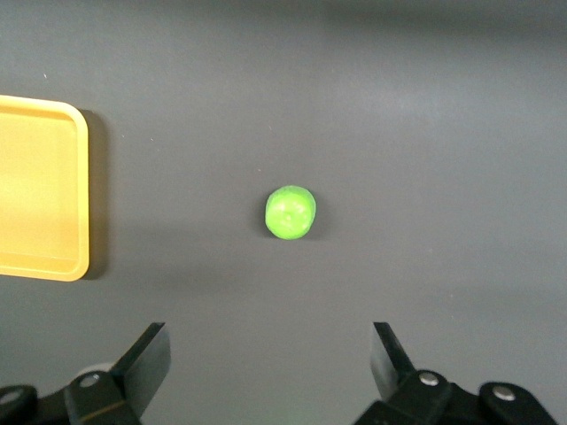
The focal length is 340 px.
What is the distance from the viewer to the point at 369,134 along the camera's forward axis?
496mm

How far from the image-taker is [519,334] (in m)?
0.561

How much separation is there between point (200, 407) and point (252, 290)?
24.4cm

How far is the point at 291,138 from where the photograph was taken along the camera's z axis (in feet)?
1.639

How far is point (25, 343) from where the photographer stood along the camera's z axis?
0.578 m

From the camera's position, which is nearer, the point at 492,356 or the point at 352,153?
the point at 352,153

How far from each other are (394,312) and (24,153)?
0.625 meters

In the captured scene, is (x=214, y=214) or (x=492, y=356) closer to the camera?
(x=214, y=214)

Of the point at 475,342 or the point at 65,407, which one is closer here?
the point at 65,407

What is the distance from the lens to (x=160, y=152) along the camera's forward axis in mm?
507

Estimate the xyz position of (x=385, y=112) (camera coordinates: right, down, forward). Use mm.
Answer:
(143, -146, 489)

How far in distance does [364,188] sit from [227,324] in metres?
0.312

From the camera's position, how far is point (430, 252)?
0.534 meters

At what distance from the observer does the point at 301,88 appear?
1.590 feet

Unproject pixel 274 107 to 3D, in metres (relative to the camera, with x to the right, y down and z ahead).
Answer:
(-0.017, -0.152, 0.491)

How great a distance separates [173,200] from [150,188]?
39mm

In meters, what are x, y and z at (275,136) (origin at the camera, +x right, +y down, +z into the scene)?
(-0.014, -0.112, 0.499)

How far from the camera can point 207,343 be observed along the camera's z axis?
1.882 ft

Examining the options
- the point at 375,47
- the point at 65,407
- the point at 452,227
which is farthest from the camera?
the point at 452,227

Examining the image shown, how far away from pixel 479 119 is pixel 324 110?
0.734 feet

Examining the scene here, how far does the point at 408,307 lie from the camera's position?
0.554m

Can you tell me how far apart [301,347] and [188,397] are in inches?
8.76

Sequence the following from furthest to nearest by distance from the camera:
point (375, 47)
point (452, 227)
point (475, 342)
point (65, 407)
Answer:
point (475, 342) > point (452, 227) > point (375, 47) > point (65, 407)
